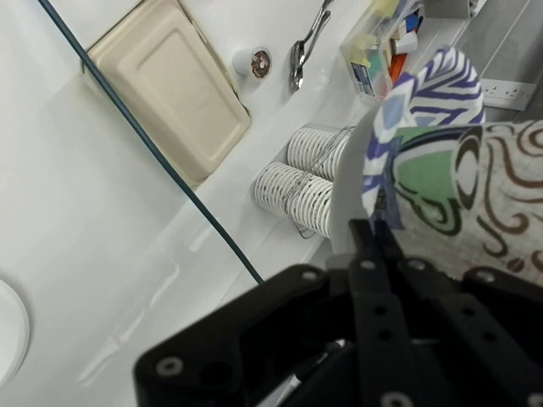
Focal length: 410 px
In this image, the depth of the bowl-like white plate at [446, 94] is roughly 19.4 centimetres.
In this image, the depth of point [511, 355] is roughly 7.9 centimetres.
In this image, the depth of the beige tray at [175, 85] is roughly 51.2 centimetres.
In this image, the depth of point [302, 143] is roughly 77.8 centimetres.
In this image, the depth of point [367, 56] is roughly 81.3 centimetres.
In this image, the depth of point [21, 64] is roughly 45.9 centimetres.
